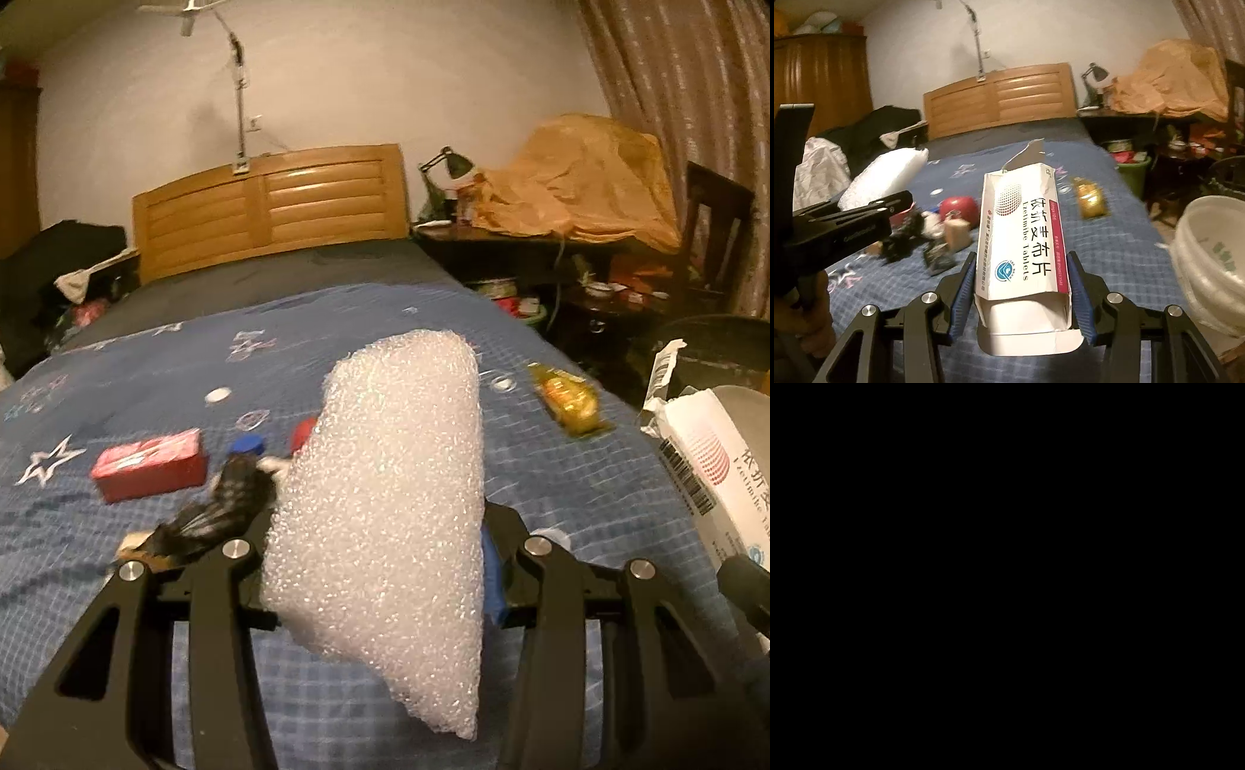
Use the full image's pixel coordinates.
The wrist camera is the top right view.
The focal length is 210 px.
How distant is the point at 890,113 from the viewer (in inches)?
85.69

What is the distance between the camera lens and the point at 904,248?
1.272 ft

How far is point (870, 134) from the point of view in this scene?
189.8 cm

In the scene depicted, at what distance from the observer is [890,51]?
212.4cm

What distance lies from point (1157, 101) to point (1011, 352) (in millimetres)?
1750

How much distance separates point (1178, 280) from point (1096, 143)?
4.788 feet

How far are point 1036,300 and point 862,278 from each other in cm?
39.2

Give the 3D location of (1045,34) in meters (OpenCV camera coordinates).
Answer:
(0.338, -1.658, 1.778)

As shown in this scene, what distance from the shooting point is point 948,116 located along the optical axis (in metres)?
2.326

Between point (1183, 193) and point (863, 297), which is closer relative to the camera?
point (863, 297)

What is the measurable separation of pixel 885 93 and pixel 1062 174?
115.87 inches

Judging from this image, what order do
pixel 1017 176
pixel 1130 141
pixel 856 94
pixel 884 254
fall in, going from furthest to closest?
1. pixel 856 94
2. pixel 1130 141
3. pixel 884 254
4. pixel 1017 176

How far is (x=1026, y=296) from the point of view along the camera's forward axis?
0.091 metres

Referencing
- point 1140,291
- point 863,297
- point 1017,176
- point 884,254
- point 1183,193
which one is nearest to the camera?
point 1017,176

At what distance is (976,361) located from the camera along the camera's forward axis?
17.0 centimetres

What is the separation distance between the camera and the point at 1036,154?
0.163m

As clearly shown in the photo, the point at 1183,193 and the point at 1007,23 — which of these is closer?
the point at 1183,193

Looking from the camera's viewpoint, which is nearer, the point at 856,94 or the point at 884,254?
the point at 884,254

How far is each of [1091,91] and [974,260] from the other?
222.2cm

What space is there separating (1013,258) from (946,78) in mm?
2627

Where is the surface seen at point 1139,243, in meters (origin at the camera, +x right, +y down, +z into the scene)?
(0.197, 0.079, 0.271)

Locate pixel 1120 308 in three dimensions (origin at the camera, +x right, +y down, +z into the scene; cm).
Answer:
(4.1, 4.3, 6.2)

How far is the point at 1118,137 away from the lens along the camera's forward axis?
1433 millimetres
